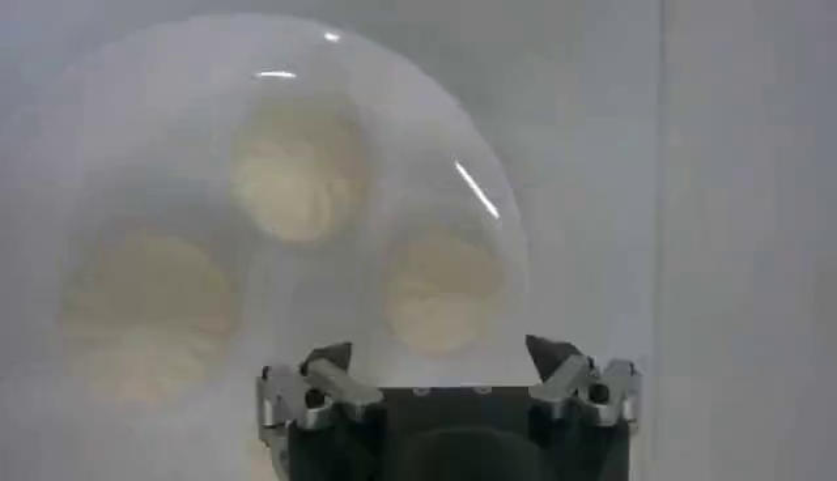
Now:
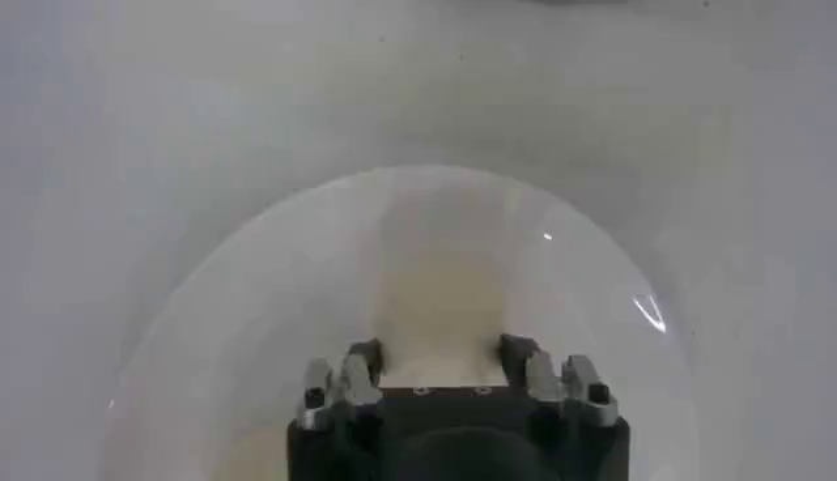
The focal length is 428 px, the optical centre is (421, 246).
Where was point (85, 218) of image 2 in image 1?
out of view
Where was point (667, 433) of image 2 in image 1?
[494, 274]
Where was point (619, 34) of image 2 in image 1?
out of view
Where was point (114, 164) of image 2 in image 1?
out of view
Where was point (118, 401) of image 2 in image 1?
out of view
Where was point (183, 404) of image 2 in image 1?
[52, 214]
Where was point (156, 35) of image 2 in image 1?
out of view
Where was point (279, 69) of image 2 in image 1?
out of view
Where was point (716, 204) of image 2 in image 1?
[528, 105]
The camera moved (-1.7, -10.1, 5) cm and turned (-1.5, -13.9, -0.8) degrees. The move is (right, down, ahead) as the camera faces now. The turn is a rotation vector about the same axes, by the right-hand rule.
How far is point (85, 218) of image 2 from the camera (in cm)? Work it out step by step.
Same point in image 1: out of view, so can't triangulate
Depth by eye: about 20.1 cm
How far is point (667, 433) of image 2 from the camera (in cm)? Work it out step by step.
Same point in image 1: (494, 274)
Lens distortion: small
Without the rotation = (494, 274) rotated by (1.5, 13.9, 0.8) degrees = (607, 266)
Parallax in y = 266 - 433 = -167 px
Pixels from centre = 266 - 246 = 20 px
Depth = (focal length * move down - pixels from centre * move ahead) / parallax = (428 * (-10.1) - 20 * 5) / (-167) = (-4322.8 - 100) / (-167) = -4422.8 / (-167) = 26.5 cm
